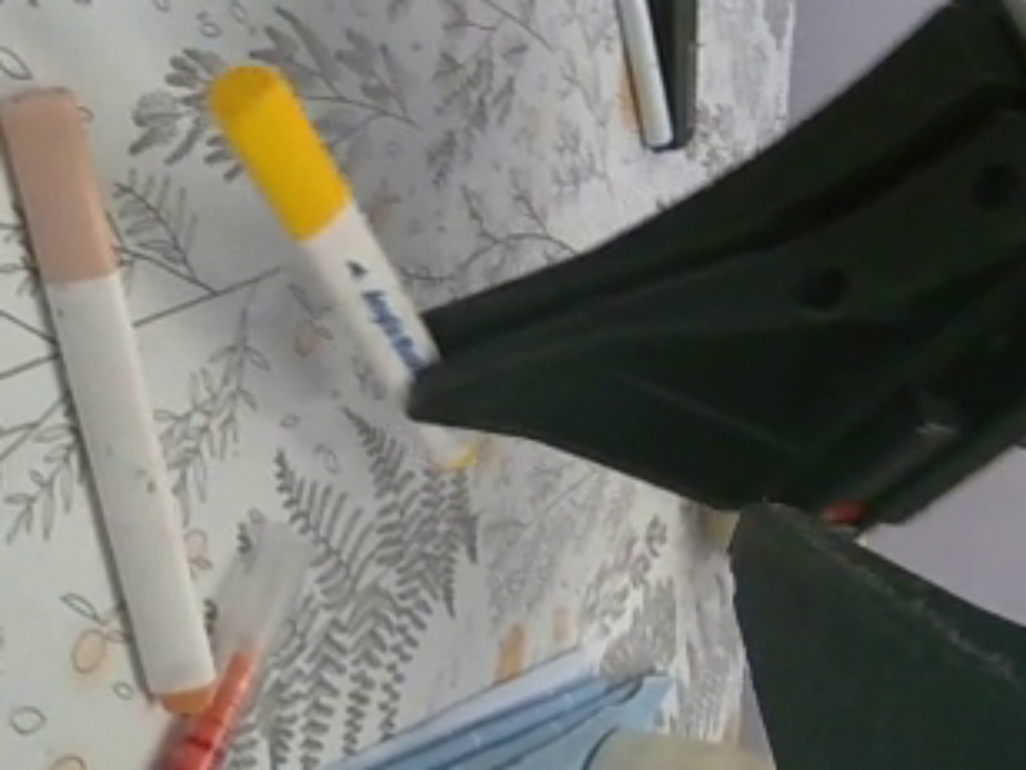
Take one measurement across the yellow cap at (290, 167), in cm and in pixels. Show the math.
Actual size: about 2.9 cm
Opposite edges: (233, 68), (322, 224)
Size in pixels = sqrt((322 - 233)^2 + (224 - 68)^2) = 180 px
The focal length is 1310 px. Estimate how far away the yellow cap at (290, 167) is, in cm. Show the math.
Distance = focal length * actual size / size in pixels = 1310 * 2.9 / 180 = 21.1 cm
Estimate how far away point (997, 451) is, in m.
0.24
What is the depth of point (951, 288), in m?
0.22
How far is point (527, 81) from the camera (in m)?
0.39
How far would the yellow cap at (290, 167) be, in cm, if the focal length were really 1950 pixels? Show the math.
Distance = focal length * actual size / size in pixels = 1950 * 2.9 / 180 = 31.4 cm
